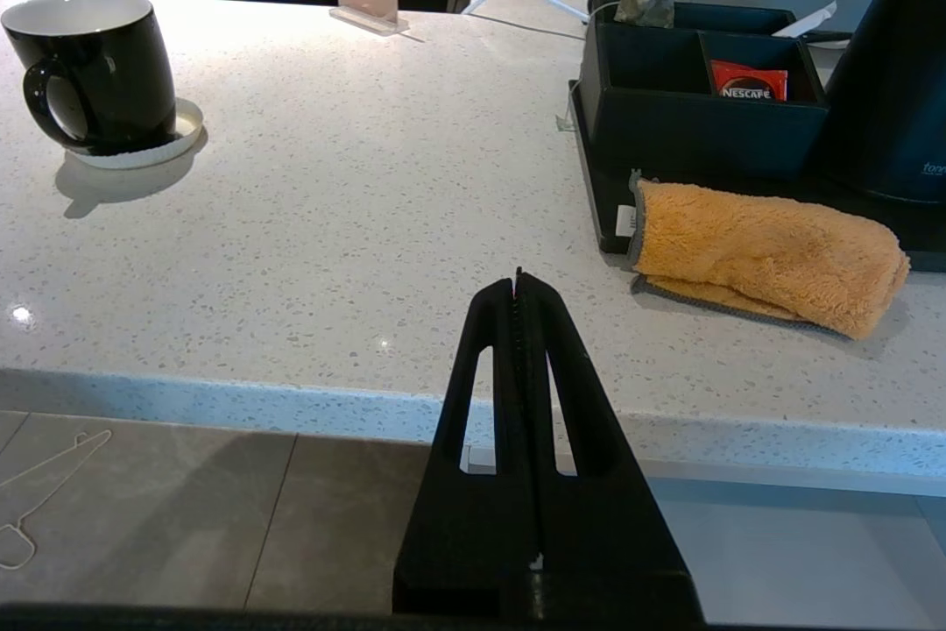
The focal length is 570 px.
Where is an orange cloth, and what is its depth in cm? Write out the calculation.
Position in the image: (776, 257)
Endpoints: (643, 223), (901, 287)
Size in the image = sqrt((901 - 643)^2 + (287 - 223)^2) = 266 px
Actual size: about 15.1 cm
Distance = focal length * actual size / size in the image = 570 * 15.1 / 266 = 32.4 cm
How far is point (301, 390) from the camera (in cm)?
27.3
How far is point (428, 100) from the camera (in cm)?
49.3
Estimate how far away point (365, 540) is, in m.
1.058
